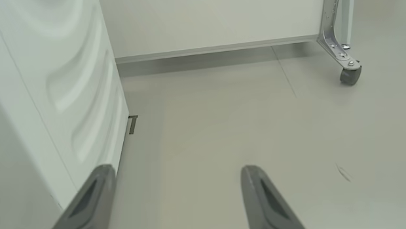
The distance between the camera and the surface at (122, 51) comes out to 111.9 cm.
Between the surface at (122, 67) and the surface at (239, 144), the one more in the foreground is the surface at (239, 144).
Between the surface at (54, 20) and the surface at (7, 28), the object deeper in the scene is the surface at (54, 20).
The surface at (0, 123) sits 32.7 cm from the camera.
The distance separating the surface at (0, 123) and the surface at (80, 172) is roughly 18.4 cm.
